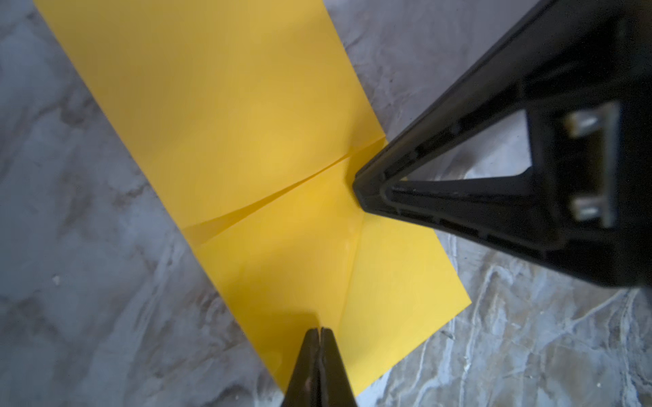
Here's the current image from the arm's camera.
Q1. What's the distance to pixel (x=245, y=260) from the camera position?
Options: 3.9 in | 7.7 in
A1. 3.9 in

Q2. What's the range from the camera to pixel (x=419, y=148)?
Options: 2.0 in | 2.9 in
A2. 2.9 in

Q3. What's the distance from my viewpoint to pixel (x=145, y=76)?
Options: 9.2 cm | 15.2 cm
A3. 9.2 cm

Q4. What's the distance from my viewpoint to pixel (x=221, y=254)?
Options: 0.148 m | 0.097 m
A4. 0.097 m

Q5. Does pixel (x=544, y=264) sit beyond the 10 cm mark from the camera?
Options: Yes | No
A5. No

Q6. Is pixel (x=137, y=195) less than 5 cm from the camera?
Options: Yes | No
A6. No

